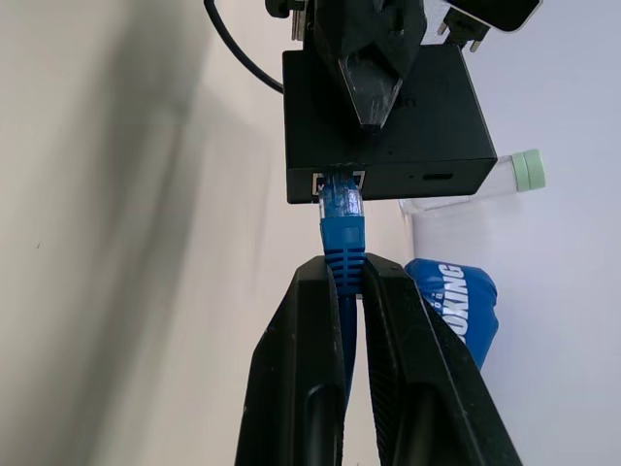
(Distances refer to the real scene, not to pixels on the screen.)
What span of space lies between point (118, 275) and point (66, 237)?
25 millimetres

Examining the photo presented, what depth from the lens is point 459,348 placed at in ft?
0.223

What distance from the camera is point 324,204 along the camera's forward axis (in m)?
0.101

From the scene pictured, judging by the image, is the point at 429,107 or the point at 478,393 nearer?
the point at 478,393

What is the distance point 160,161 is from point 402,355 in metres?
0.160

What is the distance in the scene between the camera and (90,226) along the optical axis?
0.145 meters

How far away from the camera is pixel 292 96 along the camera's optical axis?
0.349 feet

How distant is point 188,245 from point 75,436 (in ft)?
0.300

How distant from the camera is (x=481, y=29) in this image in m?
0.163

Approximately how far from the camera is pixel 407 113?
105 mm

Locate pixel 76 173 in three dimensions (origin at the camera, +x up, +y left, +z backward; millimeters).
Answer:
(22, 86, -143)

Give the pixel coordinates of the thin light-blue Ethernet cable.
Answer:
(342, 233)

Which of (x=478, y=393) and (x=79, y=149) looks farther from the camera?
(x=79, y=149)

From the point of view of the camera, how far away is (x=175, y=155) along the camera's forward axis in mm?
195

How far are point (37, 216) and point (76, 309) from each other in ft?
0.112

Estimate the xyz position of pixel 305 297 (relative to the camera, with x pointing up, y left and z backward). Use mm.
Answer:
(-13, 0, -74)

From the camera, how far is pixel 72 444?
124 mm

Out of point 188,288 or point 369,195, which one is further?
point 188,288
